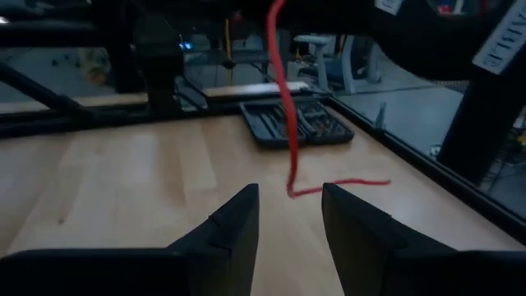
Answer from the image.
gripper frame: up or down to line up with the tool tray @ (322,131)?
Go down.
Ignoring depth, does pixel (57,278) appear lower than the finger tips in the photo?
Yes.
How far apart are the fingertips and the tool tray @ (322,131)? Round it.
It's 37 centimeters.
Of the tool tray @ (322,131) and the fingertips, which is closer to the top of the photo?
The tool tray @ (322,131) is closer to the top edge than the fingertips.
